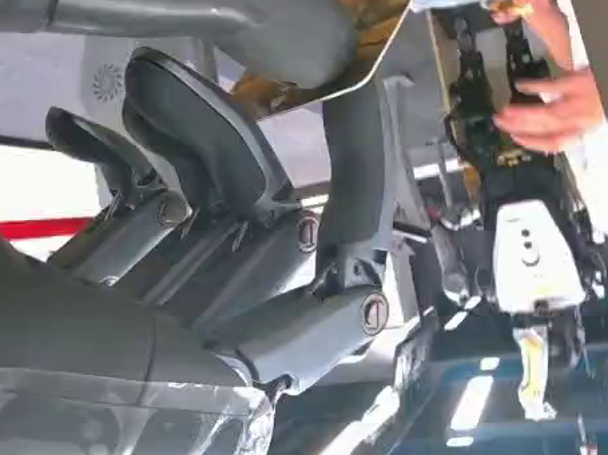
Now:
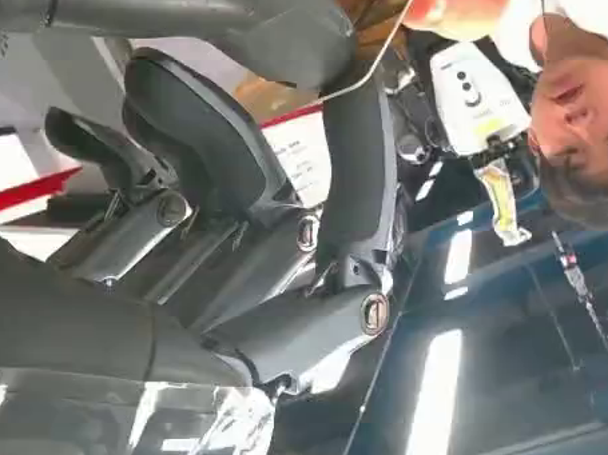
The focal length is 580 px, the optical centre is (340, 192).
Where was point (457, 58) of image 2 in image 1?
[527, 216]
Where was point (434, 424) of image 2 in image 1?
out of view
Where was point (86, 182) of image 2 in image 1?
hidden
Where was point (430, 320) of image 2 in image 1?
out of view
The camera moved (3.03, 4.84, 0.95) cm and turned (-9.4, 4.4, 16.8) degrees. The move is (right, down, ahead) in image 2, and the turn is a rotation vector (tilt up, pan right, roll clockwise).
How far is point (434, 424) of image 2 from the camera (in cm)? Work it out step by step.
In image 1: out of view, so can't triangulate
Depth by eye ≈ 290.0 cm
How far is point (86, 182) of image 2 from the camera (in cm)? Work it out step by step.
In image 1: hidden, so can't triangulate
Depth by eye ≈ 129.6 cm
